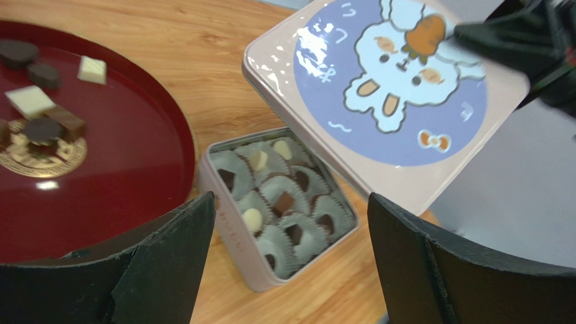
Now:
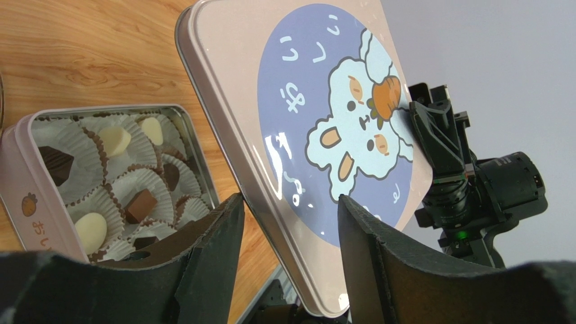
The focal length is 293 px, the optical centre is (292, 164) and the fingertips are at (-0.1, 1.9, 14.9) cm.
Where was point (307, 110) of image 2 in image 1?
[339, 76]
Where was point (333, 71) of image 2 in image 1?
[358, 41]
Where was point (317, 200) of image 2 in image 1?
[365, 134]
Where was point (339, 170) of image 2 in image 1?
[384, 109]
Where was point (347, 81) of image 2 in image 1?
[374, 42]
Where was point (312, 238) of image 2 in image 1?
[364, 160]
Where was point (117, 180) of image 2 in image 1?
[263, 185]
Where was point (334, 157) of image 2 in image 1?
[375, 100]
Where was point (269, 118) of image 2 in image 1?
[308, 93]
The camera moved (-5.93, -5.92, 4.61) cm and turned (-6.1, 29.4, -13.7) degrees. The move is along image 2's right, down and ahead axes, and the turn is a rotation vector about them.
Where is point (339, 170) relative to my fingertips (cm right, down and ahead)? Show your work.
Same point in image 1: (384, 109)
Lens distortion: small
Corrected for the turn = (384, 109) rotated by (6.1, -29.4, 13.7) degrees = (246, 83)
Disparity in x = 246 - 339 = -93 px
Pixels from centre = 246 - 292 = -46 px
Depth = (focal length * move right - pixels from centre * move ahead) / disparity = (293 * (-5.93) - (-46) * 4.61) / (-93) = (-1737.49 - (-212.06)) / (-93) = -1525.43 / (-93) = 16.4 cm
Right of the camera = (x - centre x) * depth / focal length = (339 - 292) * 16.4 / 293 = 2.6 cm
Down from the camera = (y - centre y) * depth / focal length = (170 - 164) * 16.4 / 293 = 0.3 cm
From the fingertips = (right, down, depth) - fingertips = (2.6, 0.3, 16.4) - (-0.1, 1.9, 14.9) = (2.7, -1.6, 1.5) cm
Would closing now pinch that exact spot? no
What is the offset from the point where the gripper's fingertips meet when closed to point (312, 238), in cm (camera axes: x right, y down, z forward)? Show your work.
Same point in image 1: (364, 160)
Lens distortion: small
Corrected for the turn = (364, 160) rotated by (6.1, -29.4, 13.7) degrees = (214, 127)
Disparity in y = 127 - 238 = -111 px
Pixels from centre = 127 - 164 = -37 px
Depth = (focal length * move down - pixels from centre * move ahead) / disparity = (293 * (-5.92) - (-37) * 4.61) / (-111) = (-1734.56 - (-170.57)) / (-111) = -1563.99 / (-111) = 14.1 cm
Right of the camera = (x - centre x) * depth / focal length = (312 - 292) * 14.1 / 293 = 1.0 cm
Down from the camera = (y - centre y) * depth / focal length = (238 - 164) * 14.1 / 293 = 3.6 cm
From the fingertips = (right, down, depth) - fingertips = (1.0, 3.6, 14.1) - (-0.1, 1.9, 14.9) = (1.1, 1.7, -0.8) cm
Would closing now pinch that exact spot? yes
